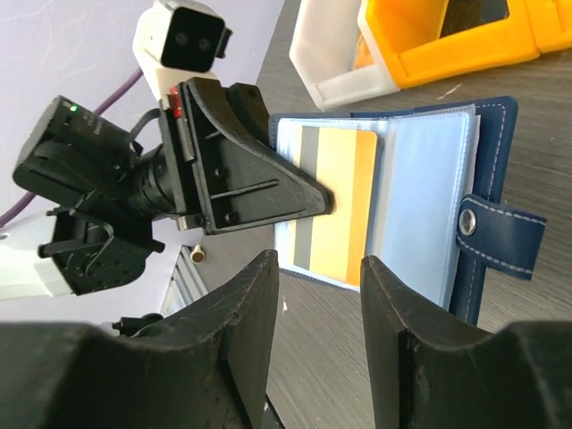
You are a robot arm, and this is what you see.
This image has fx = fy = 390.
Tell me if the card holder at (499,231) is further right than the fingers. Format: JSON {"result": true}
Tell me the sideways offset of the thin tan-gold credit card at (333,152) relative to the end effector. Answer in centimeters. Format: JSON Use signs: + is left. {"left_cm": -0.7}
Estimate how much forward motion is left before the fingertips draw level with the thin tan-gold credit card at (333,152). Answer in centimeters. Format: JSON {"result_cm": 7.9}
